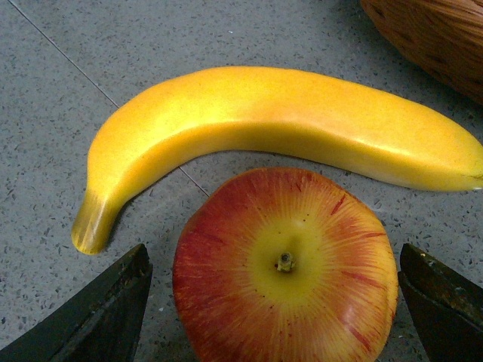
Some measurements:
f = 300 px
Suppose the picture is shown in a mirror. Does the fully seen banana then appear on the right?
no

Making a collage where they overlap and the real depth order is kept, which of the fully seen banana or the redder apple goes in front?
the redder apple

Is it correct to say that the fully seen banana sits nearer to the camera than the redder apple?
no

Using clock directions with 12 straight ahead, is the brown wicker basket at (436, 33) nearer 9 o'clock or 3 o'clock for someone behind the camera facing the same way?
3 o'clock

